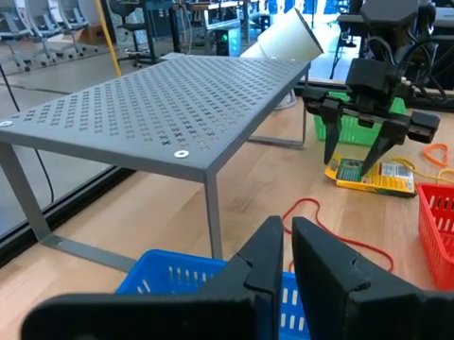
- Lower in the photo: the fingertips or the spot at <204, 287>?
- In the photo, the spot at <204, 287> appears lower than the fingertips.
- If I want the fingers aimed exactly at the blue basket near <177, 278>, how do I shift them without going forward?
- I'd say 7.4 cm to the left and 10.1 cm down.
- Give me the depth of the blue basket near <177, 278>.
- Estimated at 23.6 cm.
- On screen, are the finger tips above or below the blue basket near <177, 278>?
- In the 2D image, the finger tips are above the blue basket near <177, 278>.
